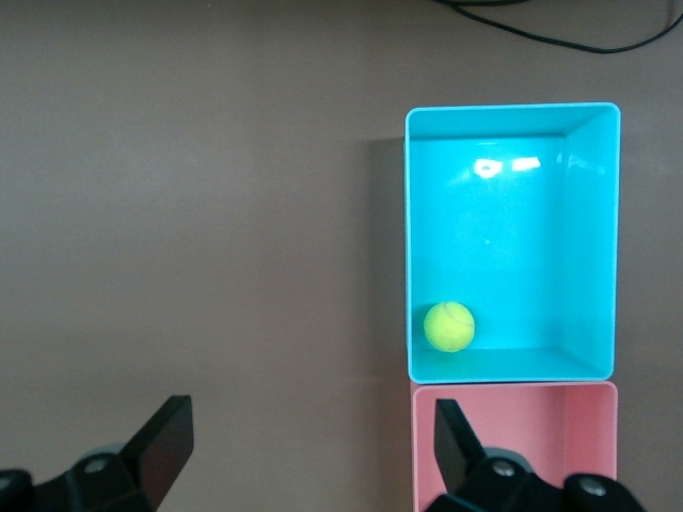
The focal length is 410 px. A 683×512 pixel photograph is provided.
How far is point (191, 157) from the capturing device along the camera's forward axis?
1.895ft

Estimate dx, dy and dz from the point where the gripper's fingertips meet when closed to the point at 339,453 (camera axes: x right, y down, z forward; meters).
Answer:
(0.005, 0.227, 0.438)

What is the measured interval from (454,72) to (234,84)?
30.2 cm

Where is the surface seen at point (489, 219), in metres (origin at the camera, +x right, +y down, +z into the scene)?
(0.201, -0.054, 0.572)

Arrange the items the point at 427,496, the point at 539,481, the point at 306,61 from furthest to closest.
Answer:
the point at 427,496, the point at 306,61, the point at 539,481

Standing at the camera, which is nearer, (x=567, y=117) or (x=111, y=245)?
(x=567, y=117)

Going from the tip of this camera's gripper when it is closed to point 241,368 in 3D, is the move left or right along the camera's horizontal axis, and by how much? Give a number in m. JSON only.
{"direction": "left", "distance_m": 0.138}

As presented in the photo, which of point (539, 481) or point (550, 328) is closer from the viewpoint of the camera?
point (539, 481)

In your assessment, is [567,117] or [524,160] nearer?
[567,117]

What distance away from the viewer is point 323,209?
22.72 inches

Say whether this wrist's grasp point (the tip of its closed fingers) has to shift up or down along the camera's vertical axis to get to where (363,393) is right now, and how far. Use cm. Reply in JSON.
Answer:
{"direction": "down", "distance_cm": 13.5}

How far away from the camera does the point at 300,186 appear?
1.889 ft

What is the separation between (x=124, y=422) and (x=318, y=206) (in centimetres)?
43.2

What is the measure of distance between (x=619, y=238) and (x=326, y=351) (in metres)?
0.438

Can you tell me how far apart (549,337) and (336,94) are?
451 mm

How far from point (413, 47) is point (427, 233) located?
253mm

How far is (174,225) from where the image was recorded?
0.585 meters

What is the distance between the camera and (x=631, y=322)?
22.56 inches

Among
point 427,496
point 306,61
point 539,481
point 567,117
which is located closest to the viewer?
point 539,481

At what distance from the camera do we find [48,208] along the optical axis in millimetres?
589

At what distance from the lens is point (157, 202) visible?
0.584 meters

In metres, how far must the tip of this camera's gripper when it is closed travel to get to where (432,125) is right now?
0.433

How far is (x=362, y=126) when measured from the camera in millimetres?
567

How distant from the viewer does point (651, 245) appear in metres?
0.565

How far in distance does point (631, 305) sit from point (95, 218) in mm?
768

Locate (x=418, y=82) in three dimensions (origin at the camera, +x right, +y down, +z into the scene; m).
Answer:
(0.102, -0.239, 0.560)

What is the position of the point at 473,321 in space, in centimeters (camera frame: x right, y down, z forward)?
(16.8, 8.3, 53.8)
